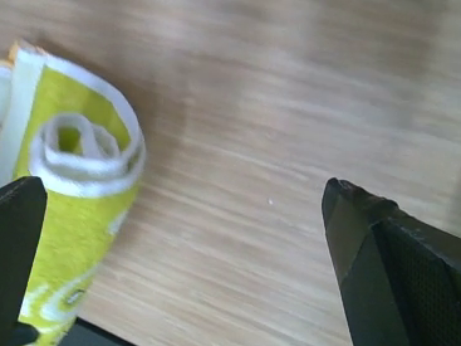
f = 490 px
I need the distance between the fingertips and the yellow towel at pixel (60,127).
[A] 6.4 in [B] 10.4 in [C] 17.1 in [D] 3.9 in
D
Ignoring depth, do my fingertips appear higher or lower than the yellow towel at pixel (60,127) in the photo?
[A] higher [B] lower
B
